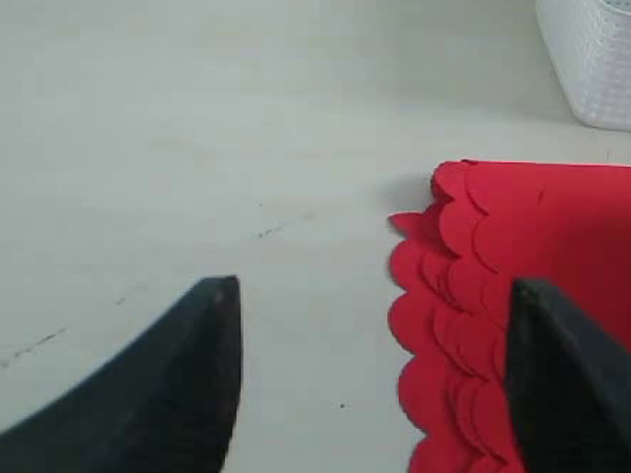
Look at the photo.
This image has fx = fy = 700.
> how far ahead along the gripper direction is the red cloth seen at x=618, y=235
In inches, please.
9.6in.
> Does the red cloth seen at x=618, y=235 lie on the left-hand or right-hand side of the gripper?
Right.
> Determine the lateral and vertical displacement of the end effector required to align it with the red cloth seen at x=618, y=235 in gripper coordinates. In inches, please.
5.3in to the right and 4.4in down.
